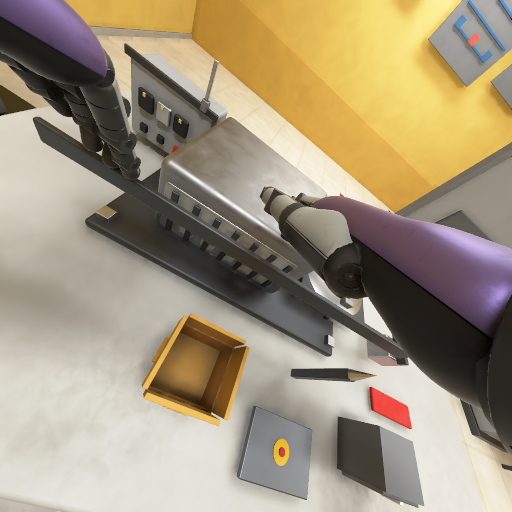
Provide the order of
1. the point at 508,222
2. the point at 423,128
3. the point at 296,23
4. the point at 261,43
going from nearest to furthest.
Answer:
the point at 508,222
the point at 296,23
the point at 261,43
the point at 423,128

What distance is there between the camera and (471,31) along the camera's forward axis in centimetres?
269.4

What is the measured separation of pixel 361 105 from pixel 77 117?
5.018 metres

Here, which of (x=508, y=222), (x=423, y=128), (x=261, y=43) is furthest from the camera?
(x=423, y=128)

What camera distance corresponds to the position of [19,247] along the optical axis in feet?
1.278

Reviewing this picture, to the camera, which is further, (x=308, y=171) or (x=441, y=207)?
(x=308, y=171)

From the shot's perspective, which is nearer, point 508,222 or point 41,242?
point 41,242

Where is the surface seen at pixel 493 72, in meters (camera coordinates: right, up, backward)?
(3.798, 2.935, -2.959)

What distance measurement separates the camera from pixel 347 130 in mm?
3973

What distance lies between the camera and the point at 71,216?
0.463 meters

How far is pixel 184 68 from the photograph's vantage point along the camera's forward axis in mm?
2942

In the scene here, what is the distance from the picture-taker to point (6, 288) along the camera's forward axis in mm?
354

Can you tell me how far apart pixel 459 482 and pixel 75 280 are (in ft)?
4.593

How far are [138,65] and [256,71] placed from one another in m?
4.536

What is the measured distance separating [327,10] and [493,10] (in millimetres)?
2230

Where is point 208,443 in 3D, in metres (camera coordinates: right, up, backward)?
(-0.101, -0.397, -0.392)

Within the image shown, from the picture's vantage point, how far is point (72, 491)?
28.9 centimetres

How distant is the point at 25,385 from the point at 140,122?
2.412 feet

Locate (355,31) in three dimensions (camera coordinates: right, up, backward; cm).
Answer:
(164.6, 371.4, -306.2)

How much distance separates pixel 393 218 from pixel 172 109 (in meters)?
0.705

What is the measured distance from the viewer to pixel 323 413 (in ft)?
1.786

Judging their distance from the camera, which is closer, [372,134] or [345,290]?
[345,290]

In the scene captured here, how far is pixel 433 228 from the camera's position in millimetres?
90
